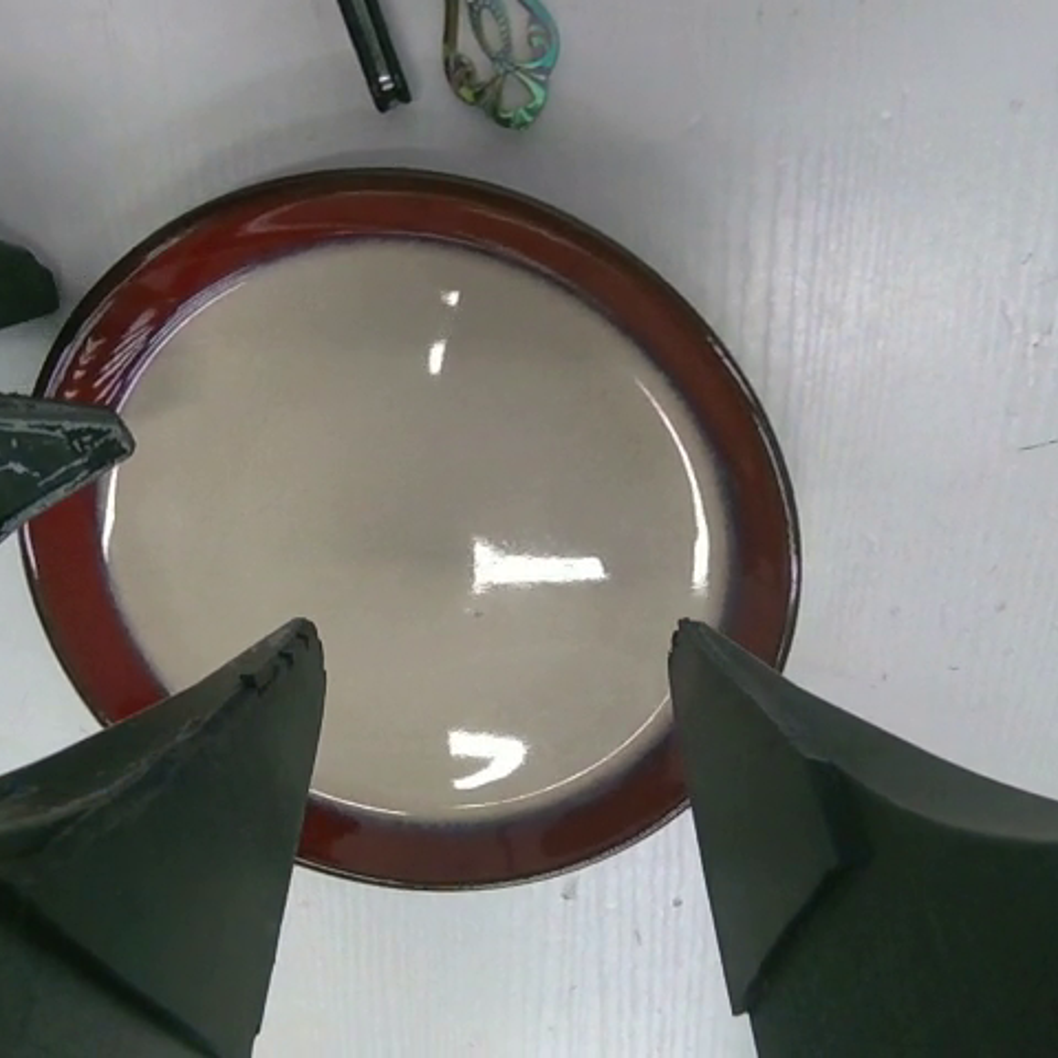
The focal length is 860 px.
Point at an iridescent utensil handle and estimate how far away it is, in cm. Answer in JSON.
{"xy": [525, 65], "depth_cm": 18.8}
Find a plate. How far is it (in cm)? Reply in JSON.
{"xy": [437, 428], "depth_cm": 22.6}
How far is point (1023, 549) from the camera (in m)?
0.223
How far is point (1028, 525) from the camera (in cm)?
22.1
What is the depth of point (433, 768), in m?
0.271
